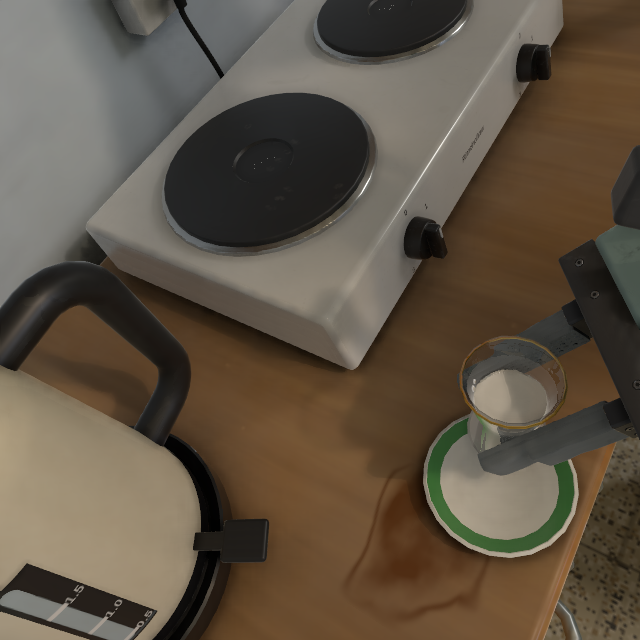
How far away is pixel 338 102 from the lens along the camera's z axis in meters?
0.503

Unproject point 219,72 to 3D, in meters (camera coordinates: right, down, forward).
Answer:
(-0.109, -0.268, 0.620)

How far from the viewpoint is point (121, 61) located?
1.873 feet

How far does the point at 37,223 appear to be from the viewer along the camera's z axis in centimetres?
55.4

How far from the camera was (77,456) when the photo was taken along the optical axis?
280mm

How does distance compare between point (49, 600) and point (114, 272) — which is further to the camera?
point (114, 272)

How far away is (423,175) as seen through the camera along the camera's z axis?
1.476ft

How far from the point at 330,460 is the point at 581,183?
12.84 inches

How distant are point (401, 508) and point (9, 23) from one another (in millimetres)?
492

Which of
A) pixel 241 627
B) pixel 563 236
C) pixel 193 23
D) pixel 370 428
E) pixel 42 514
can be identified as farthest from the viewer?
pixel 193 23

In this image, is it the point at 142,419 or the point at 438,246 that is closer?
the point at 142,419

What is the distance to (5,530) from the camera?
0.239 m

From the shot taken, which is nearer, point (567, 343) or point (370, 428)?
point (567, 343)

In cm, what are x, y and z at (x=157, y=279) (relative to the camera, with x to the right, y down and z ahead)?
(-14.6, -3.6, 51.3)

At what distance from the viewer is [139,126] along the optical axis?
616mm

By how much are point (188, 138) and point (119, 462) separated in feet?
1.055

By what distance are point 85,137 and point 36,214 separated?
90 millimetres

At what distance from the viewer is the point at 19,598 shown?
0.256 metres

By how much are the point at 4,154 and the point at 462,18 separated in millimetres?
437

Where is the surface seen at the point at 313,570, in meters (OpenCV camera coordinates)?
(-0.004, 0.165, 0.377)

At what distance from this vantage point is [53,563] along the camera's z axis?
0.867 feet

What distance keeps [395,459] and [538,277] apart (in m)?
0.189

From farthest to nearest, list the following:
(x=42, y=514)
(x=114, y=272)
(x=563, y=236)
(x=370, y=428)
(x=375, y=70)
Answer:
(x=114, y=272) → (x=375, y=70) → (x=563, y=236) → (x=370, y=428) → (x=42, y=514)
